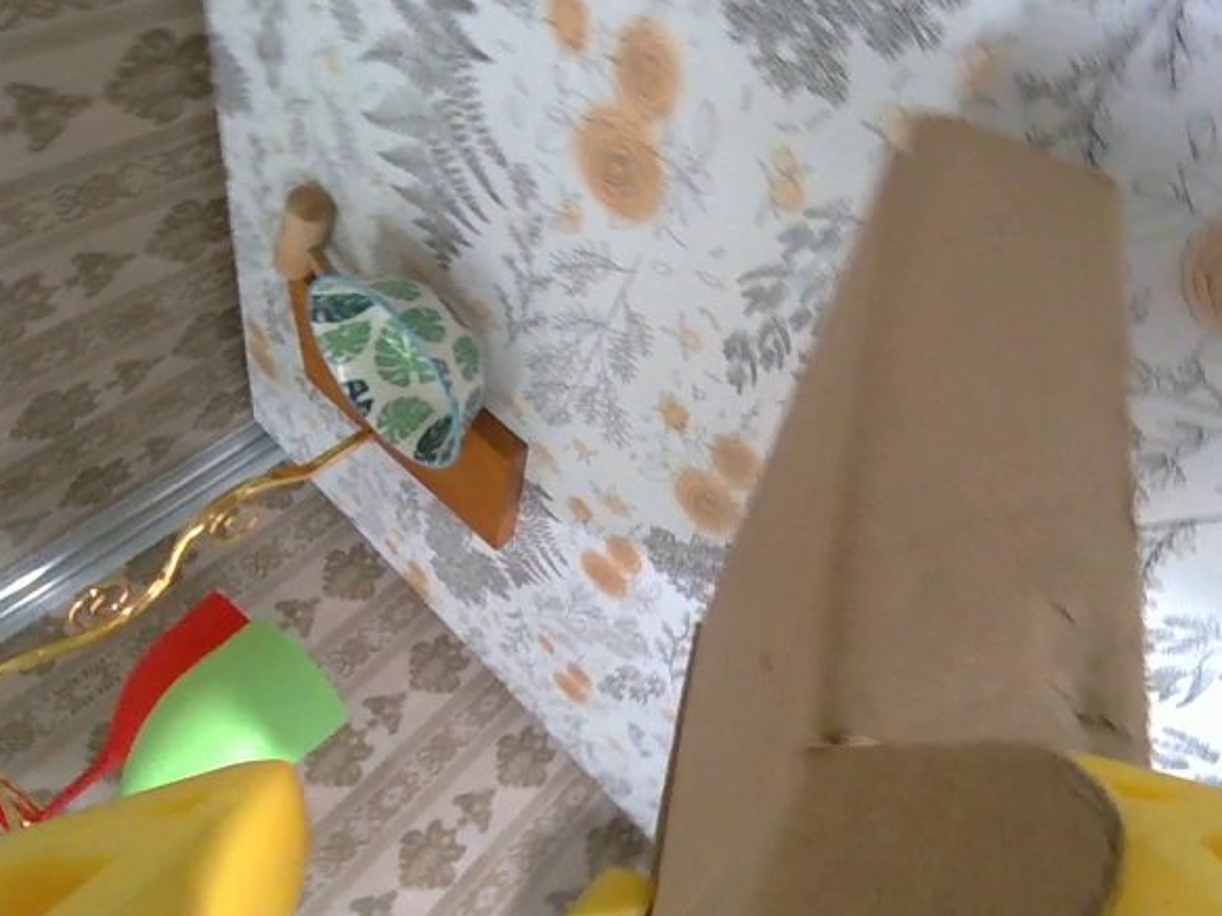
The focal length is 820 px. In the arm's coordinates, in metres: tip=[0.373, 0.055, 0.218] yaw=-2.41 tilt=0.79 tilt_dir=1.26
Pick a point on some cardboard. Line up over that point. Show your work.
Cardboard: at (929, 583)
Where the gripper would land: (914, 491)
Error right in the image ~ 0.009 m
Error up in the image ~ -0.004 m
Image right, in the arm's axes = (cos(yaw), sin(yaw)) = (cos(-2.41), sin(-2.41)) = (-0.744, -0.668)
Image up, in the arm's axes = (-sin(yaw), cos(yaw)) = (0.668, -0.744)
Move = error right * image right + error up * image up = 0.009 * (-0.744, -0.668) + (-0.004) * (0.668, -0.744) = (-0.009, -0.003) m
New position = tip + move = (0.373, 0.055) + (-0.009, -0.003) = (0.364, 0.052) m
Distance to move = sqrt((-0.009)**2 + (-0.003)**2) = 0.009 m
Lined up already (within 0.02 m)? 0.009 < 0.02, so yes
